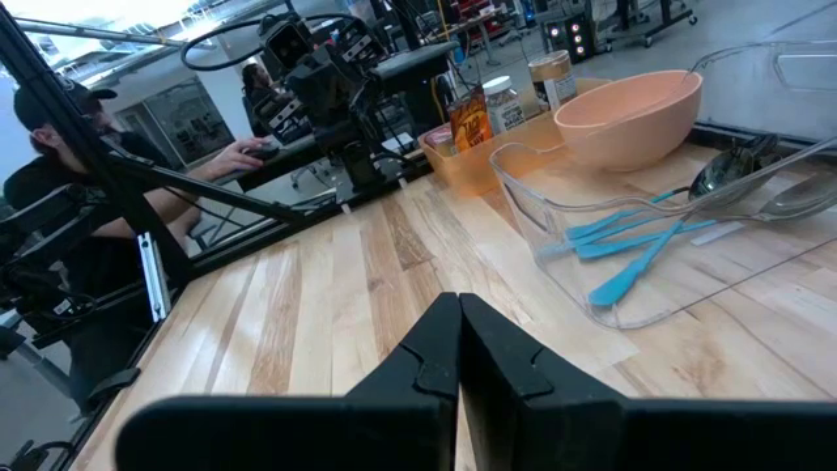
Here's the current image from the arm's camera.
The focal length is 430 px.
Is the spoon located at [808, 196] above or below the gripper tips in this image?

Above.

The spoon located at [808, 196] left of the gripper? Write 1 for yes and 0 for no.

0

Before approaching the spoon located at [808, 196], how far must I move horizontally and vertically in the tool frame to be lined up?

Right by 29.3 centimeters, then down by 3.0 centimeters.

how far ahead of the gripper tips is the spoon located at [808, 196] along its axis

22.3 centimeters.

